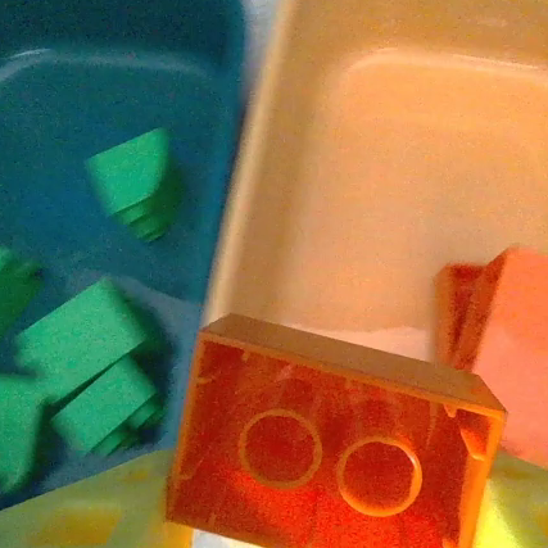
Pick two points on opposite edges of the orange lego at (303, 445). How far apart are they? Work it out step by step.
Physical size: about 4.6 cm
Endpoints: (184, 416), (481, 490)
Size in pixels = sqrt((481 - 184)^2 + (490 - 416)^2) = 306 px
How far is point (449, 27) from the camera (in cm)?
23.0
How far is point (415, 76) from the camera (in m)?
0.244
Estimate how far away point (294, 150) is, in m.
0.226
